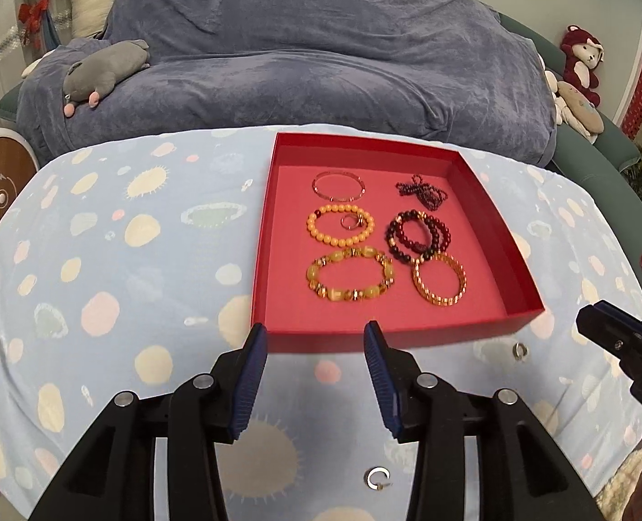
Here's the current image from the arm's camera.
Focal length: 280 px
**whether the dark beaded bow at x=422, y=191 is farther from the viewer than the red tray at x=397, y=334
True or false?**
True.

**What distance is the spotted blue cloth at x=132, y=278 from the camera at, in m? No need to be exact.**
0.22 m.

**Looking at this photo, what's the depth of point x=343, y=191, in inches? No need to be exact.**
13 in.

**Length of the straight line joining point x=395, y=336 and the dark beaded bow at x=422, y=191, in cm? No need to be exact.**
21 cm.

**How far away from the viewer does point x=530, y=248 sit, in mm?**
298 mm.

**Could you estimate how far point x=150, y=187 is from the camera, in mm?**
303 mm.

